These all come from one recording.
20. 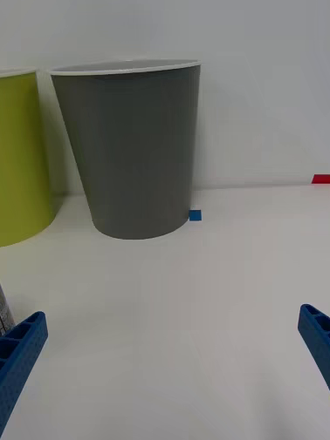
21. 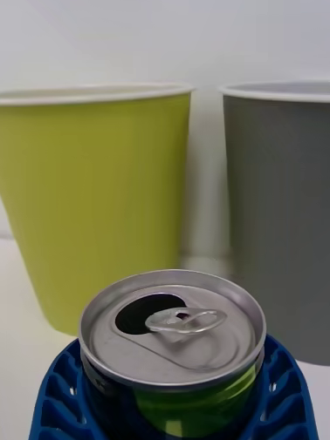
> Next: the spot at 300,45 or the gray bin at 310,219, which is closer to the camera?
gray bin at 310,219
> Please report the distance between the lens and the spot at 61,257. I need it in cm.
30.0
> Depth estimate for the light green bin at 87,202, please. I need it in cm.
27.0
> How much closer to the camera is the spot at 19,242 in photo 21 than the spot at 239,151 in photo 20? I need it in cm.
29.6
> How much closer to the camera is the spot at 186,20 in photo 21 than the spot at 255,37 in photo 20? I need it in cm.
15.7
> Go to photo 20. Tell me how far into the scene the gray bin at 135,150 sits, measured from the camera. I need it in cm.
42.5
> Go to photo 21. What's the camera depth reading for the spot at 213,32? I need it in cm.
37.0
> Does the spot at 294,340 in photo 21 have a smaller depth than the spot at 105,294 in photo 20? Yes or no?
Yes.
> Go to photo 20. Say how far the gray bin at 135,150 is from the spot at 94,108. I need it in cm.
6.8
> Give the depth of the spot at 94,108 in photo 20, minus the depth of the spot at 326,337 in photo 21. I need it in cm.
10.9
